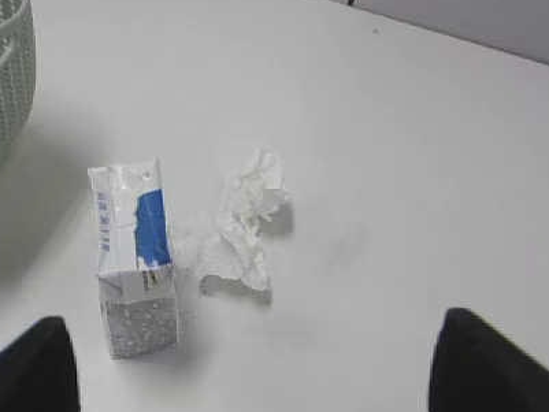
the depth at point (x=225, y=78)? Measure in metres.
0.52 m
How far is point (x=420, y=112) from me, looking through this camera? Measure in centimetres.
52 cm
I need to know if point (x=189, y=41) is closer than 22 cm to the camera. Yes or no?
no
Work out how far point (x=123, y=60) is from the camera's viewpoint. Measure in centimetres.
52 cm
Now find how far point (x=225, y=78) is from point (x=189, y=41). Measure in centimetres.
5 cm
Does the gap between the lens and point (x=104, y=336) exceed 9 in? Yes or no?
yes
